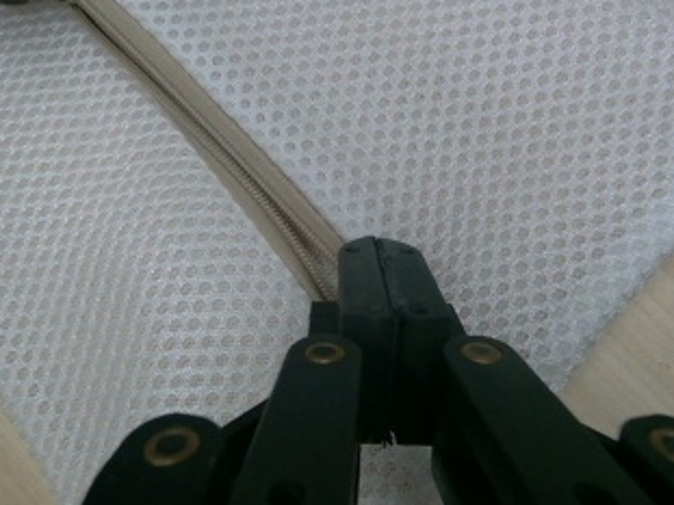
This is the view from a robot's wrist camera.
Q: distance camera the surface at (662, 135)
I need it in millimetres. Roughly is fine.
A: 111
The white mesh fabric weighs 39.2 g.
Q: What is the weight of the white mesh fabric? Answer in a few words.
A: 39.2 g
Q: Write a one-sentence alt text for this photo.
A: A black robotic gripper is positioned over white mesh fabric with a beige zipper, lying on a pale surface.
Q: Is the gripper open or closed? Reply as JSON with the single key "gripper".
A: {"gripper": "closed"}
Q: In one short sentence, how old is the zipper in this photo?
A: The photo doesn't show how old the zipper is, so I can't tell.
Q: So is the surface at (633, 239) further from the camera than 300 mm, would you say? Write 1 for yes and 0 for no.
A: 0
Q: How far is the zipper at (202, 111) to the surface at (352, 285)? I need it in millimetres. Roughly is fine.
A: 71
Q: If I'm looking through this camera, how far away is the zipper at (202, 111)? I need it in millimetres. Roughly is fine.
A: 123
